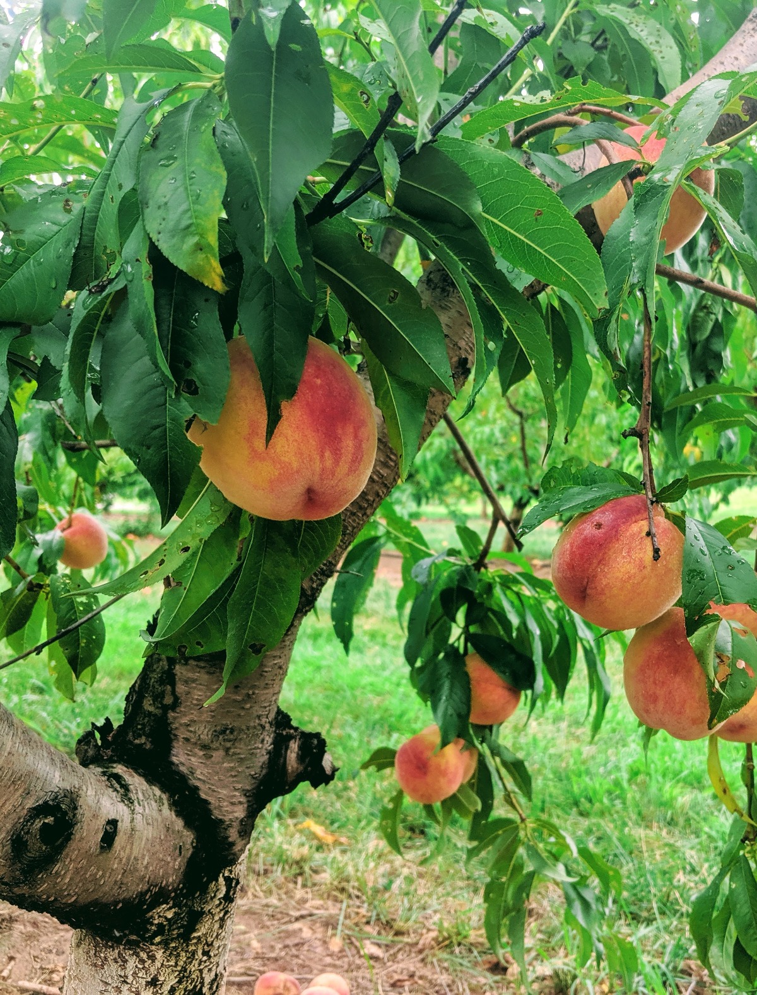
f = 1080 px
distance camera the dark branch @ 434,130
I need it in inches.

About 17.0 inches

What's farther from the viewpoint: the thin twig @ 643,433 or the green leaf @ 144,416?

The thin twig

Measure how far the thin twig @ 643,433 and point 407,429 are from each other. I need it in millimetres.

About 122 millimetres

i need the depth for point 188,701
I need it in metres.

About 0.679 metres

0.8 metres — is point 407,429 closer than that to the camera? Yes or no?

Yes

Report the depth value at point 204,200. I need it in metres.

About 0.388 metres

